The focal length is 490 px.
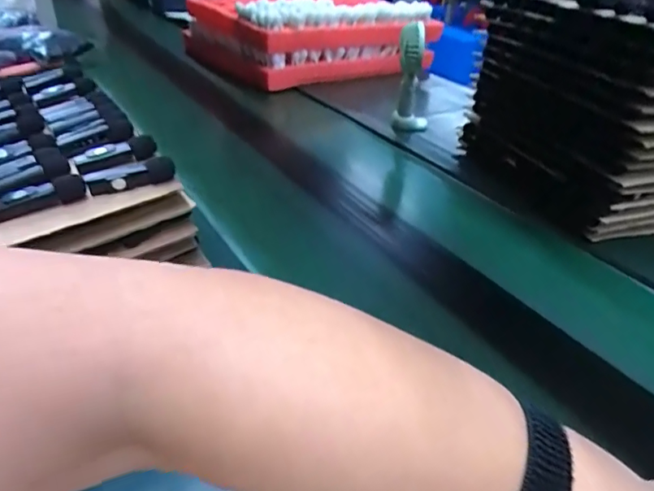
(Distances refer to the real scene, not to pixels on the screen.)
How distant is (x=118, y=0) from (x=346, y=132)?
139.1 centimetres

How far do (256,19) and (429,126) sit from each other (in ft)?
1.39

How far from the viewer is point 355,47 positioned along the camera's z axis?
3.682ft

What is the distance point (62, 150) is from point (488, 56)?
1.977ft

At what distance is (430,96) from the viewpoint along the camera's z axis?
3.954ft

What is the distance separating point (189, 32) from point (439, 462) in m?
1.40

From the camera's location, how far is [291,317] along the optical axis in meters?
0.17

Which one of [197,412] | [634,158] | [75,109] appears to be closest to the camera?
[197,412]

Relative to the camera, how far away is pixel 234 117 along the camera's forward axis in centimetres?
123.8

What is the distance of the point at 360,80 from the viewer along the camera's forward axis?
3.870ft

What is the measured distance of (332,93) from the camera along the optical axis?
3.869 feet

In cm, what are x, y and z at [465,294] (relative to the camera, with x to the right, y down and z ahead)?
(23.9, 8.5, 84.5)

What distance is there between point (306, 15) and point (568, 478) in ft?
3.33

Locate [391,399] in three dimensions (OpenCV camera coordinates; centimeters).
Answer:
(2.1, 5.1, 16.1)

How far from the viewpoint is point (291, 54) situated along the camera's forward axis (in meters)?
1.04

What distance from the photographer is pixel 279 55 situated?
1030 millimetres

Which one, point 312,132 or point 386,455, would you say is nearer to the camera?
point 386,455

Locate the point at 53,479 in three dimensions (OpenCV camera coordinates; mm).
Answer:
(-85, 72, 152)

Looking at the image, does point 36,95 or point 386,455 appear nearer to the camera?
point 386,455

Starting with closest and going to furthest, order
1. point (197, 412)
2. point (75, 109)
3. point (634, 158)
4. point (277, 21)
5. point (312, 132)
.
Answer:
point (197, 412)
point (75, 109)
point (634, 158)
point (277, 21)
point (312, 132)

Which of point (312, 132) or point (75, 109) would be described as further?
point (312, 132)

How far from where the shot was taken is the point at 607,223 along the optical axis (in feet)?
2.02

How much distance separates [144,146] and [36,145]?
10.5cm
